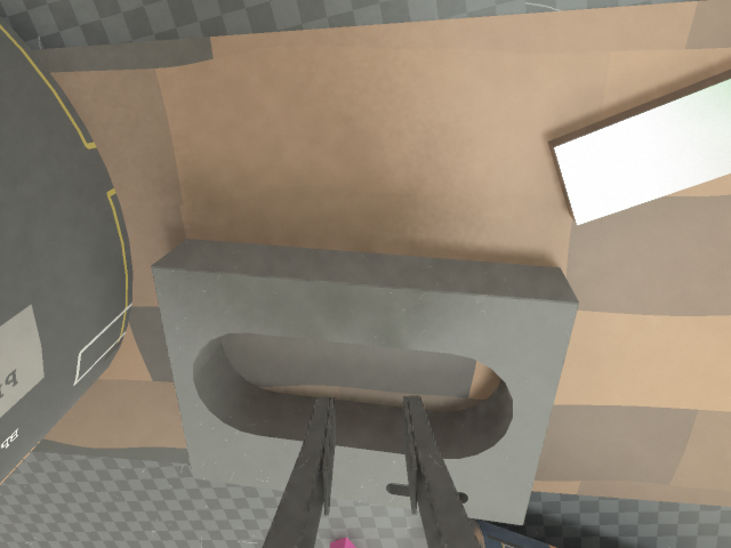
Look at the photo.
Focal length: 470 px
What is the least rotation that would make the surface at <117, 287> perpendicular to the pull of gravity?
87°.

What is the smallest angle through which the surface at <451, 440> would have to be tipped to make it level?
90°.

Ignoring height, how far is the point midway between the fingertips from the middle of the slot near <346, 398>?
1.9cm.

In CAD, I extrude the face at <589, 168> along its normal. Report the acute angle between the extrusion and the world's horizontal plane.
90°.

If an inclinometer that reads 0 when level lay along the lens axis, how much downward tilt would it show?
63°.

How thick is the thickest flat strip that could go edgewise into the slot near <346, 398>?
5.2cm.

